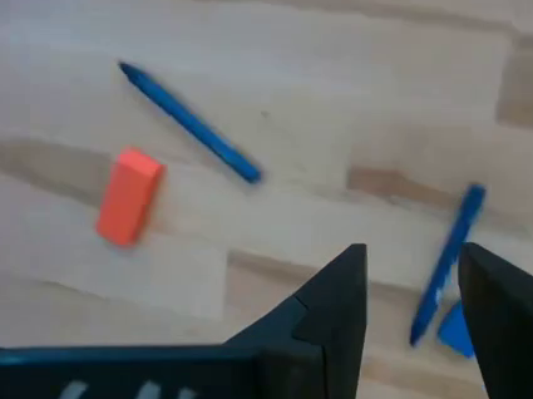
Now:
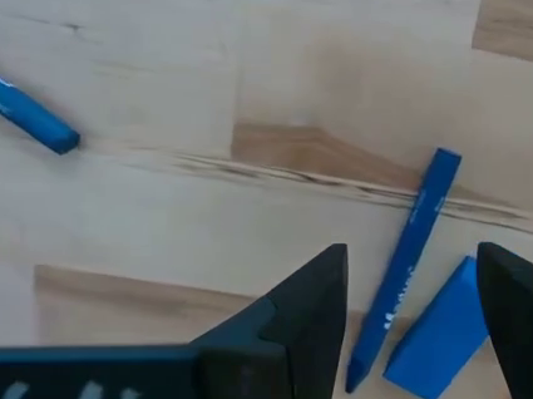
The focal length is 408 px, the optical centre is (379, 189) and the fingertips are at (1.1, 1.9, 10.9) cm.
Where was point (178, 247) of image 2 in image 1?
[311, 243]
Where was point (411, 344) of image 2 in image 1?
[455, 315]
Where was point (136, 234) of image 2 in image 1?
[287, 234]
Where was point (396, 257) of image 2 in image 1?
[444, 254]
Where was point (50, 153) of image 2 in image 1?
[245, 183]
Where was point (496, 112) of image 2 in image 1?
[511, 161]
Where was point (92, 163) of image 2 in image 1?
[266, 191]
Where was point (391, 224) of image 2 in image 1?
[441, 231]
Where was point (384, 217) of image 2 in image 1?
[437, 227]
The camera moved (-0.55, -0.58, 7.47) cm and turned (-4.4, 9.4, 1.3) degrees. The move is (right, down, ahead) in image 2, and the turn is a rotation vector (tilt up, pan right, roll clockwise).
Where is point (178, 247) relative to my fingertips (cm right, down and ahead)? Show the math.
Match in image 1: (311, 243)
Lens distortion: small
Without the rotation = (311, 243) rotated by (4.4, -9.4, -1.3) degrees = (241, 215)
Disparity in x = 241 - 178 = 63 px
Pixels from centre = 241 - 379 = -138 px
Depth = (focal length * move right - pixels from centre * move ahead) / disparity = (408 * (-0.55) - (-138) * 7.47) / 63 = (-224.4 - (-1030.86)) / 63 = 806.46 / 63 = 12.8 cm
Right of the camera = (x - centre x) * depth / focal length = (178 - 379) * 12.8 / 408 = -6.3 cm
Down from the camera = (y - centre y) * depth / focal length = (247 - 189) * 12.8 / 408 = 1.8 cm
From the fingertips = (right, down, depth) - fingertips = (-6.3, 1.8, 12.8) - (1.1, 1.9, 10.9) = (-7.4, -0.1, 1.9) cm
Between the fingers? no
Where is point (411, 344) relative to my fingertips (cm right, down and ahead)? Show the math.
Match in image 1: (455, 315)
Lens distortion: small
Without the rotation = (455, 315) rotated by (4.4, -9.4, -1.3) degrees = (389, 279)
Disparity in y = 279 - 344 = -65 px
Pixels from centre = 279 - 189 = 90 px
Depth = (focal length * move down - pixels from centre * move ahead) / disparity = (408 * (-0.58) - 90 * 7.47) / (-65) = (-236.64 - 672.3) / (-65) = -908.94 / (-65) = 14.0 cm
Right of the camera = (x - centre x) * depth / focal length = (411 - 379) * 14.0 / 408 = 1.1 cm
Down from the camera = (y - centre y) * depth / focal length = (344 - 189) * 14.0 / 408 = 5.3 cm
From the fingertips = (right, down, depth) - fingertips = (1.1, 5.3, 14.0) - (1.1, 1.9, 10.9) = (0.0, 3.4, 3.1) cm
Between the fingers? no
